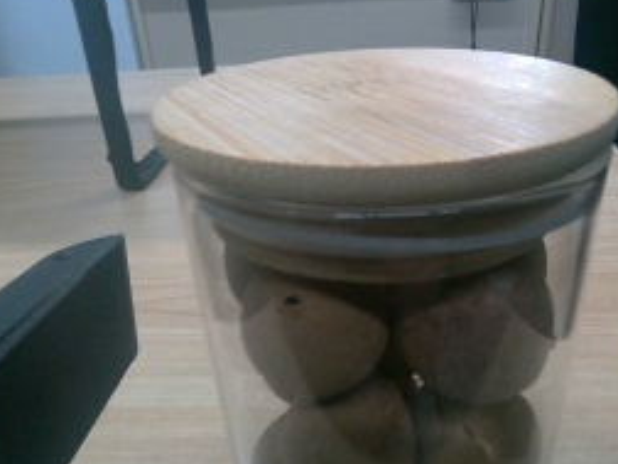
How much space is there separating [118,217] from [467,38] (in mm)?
1514

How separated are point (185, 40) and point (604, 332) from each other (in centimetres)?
164.1

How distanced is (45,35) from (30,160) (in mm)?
1558

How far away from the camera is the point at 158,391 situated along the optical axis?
145 millimetres

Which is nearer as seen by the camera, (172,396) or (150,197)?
(172,396)

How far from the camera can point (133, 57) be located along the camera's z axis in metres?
1.635

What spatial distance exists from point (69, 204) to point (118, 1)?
1536mm

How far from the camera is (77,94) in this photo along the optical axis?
49.5 centimetres

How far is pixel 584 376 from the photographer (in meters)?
0.141

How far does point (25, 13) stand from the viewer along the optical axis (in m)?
1.614

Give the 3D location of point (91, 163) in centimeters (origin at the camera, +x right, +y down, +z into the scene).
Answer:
(-12.5, -4.0, 31.5)

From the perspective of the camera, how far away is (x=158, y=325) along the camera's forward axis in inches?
6.75

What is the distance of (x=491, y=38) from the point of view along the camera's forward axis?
152.8 cm

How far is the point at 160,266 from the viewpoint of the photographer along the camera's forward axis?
20.1 cm

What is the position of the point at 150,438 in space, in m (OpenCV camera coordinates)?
(-0.038, 0.049, 0.131)

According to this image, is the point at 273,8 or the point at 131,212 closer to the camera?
the point at 131,212
